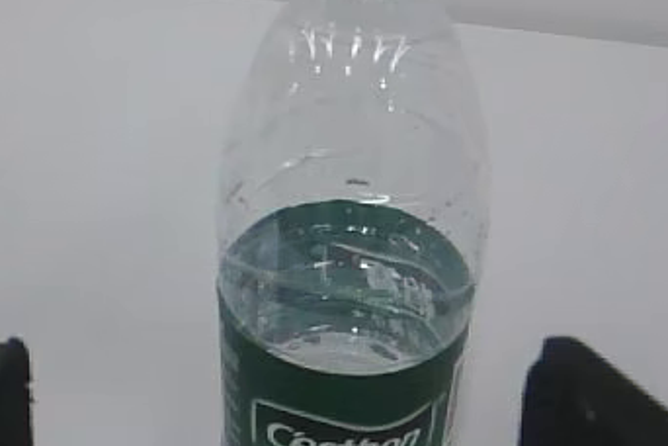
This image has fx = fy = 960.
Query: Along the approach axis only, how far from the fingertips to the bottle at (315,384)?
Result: Something like 66 millimeters.
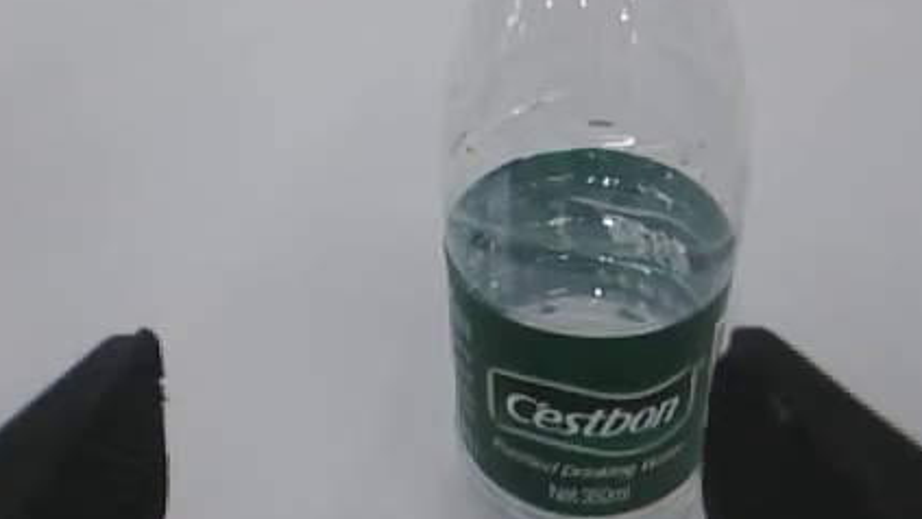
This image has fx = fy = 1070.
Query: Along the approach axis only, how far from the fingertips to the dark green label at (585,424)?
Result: Something like 70 millimeters.
